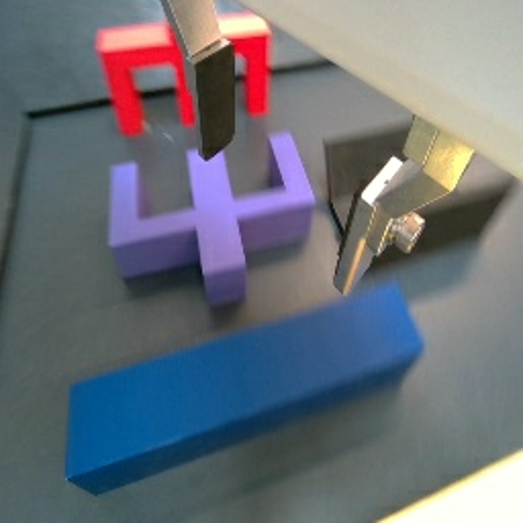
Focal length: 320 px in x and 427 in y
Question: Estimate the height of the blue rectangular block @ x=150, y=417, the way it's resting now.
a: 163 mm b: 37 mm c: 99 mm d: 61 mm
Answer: b

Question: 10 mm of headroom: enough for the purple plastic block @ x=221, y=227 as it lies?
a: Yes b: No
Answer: b

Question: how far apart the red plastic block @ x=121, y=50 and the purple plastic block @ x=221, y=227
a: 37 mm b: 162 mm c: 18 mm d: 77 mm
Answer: b

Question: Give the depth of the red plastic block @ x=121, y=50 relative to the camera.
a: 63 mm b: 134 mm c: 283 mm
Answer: c

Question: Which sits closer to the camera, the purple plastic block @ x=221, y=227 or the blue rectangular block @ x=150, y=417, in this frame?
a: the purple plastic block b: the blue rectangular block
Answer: b

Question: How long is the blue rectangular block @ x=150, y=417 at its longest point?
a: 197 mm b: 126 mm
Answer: a

